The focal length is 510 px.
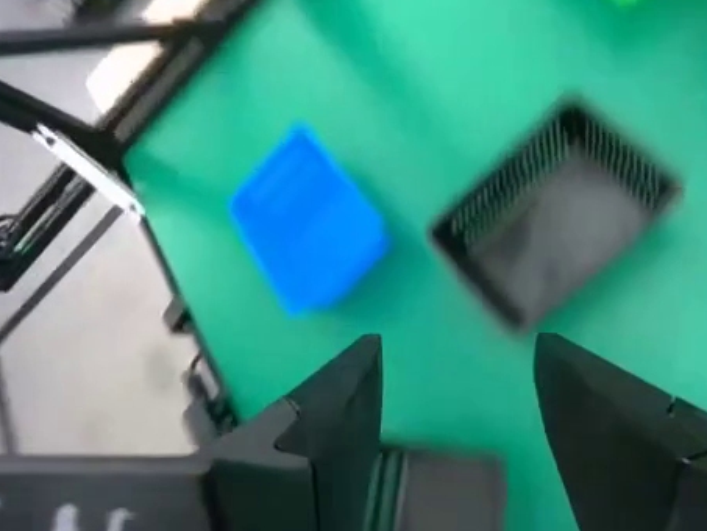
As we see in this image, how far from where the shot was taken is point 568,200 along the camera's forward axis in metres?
0.403

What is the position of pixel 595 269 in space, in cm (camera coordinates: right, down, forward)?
(16.9, 0.3, 33.9)

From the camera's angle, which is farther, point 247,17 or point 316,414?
point 247,17

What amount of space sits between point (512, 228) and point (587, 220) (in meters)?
0.061

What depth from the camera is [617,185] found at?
38.4cm

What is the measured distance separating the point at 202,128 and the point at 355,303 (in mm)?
336

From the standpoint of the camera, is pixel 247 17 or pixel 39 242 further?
pixel 39 242

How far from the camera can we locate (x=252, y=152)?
0.612 m

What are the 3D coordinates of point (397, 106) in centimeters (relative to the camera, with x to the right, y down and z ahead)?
(4.6, -16.2, 52.0)

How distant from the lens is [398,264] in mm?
476

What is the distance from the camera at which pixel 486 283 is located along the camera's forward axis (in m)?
0.403

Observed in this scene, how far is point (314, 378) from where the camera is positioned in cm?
8.3

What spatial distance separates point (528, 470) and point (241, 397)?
0.961ft

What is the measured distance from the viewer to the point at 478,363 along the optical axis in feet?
1.364

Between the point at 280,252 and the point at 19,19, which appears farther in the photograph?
the point at 19,19

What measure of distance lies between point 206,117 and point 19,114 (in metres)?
0.206

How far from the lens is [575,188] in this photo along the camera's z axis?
0.402 metres

